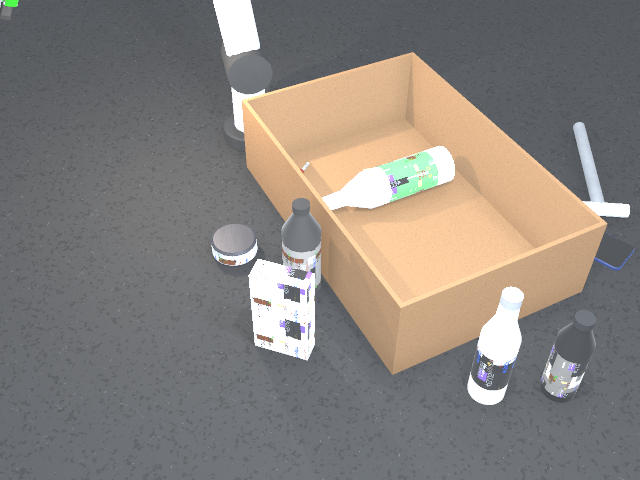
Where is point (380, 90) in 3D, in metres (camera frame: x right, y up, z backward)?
(0.132, 0.325, -1.633)

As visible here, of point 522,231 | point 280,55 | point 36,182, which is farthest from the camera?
point 280,55

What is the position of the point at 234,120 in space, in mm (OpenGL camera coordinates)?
(-187, 261, -1639)

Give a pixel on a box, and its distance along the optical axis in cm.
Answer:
[283,308], 117.2 cm

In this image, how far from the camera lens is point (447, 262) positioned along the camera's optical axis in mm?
1404

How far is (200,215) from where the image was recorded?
4.908 feet

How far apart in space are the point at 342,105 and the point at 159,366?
0.69 m

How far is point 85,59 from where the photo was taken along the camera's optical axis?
6.247 feet

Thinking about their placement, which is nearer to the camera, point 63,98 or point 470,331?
point 470,331

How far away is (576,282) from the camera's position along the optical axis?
52.18 inches

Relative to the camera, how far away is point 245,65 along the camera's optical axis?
1.50 metres

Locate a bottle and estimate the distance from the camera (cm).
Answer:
(569, 358), 111.5 cm

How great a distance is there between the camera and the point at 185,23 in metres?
2.04

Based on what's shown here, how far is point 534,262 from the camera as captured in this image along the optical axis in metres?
1.21

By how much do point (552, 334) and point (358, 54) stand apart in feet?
3.13

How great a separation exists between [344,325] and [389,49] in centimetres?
92.2

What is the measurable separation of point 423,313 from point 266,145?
19.12 inches

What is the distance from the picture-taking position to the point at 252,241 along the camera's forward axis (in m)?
1.40

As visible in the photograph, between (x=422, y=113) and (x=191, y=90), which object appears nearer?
(x=422, y=113)
